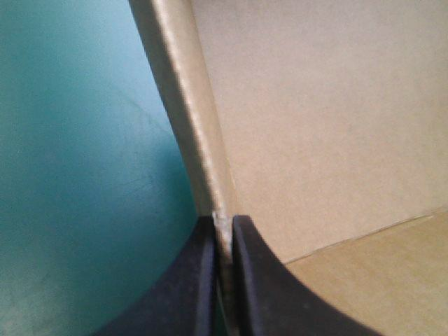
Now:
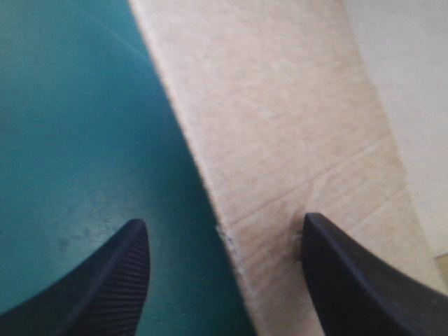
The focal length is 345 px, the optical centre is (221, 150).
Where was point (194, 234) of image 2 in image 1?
[163, 246]
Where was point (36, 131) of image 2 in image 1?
[59, 164]
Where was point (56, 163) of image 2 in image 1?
[69, 187]
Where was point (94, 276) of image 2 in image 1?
on the gripper
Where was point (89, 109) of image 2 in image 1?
[102, 152]
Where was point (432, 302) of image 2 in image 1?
on the gripper
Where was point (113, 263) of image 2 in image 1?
on the gripper
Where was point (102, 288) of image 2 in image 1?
on the gripper
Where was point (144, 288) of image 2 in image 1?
on the gripper
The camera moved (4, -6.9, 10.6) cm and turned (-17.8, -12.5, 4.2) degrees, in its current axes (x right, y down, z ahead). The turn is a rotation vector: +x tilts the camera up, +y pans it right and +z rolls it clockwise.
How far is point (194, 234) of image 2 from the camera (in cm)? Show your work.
In image 1: (163, 246)
Lens distortion: small
With the camera's turn undone = (163, 246) rotated by (17.8, 12.5, -4.2) degrees = (243, 137)
Disparity in y = 137 - 234 = -97 px
Pixels from centre = 137 - 150 = -13 px
Depth = (focal length × move down - pixels from centre × move ahead) / disparity = (345 × (-6.9) - (-13) × 10.6) / (-97) = (-2380.5 - (-137.8)) / (-97) = -2242.7 / (-97) = 23.1 cm
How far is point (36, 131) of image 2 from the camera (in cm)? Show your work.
In image 1: (59, 164)
Lens distortion: small
With the camera's turn undone = (59, 164) rotated by (17.8, 12.5, -4.2) degrees = (138, 66)
Disparity in x = 138 - 36 = 102 px
Pixels from centre = 138 - 221 = -83 px
Depth = (focal length × move right - pixels from centre × move ahead) / disparity = (345 × 4 - (-83) × 10.6) / 102 = (1380 - (-879.8)) / 102 = 2259.8 / 102 = 22.2 cm
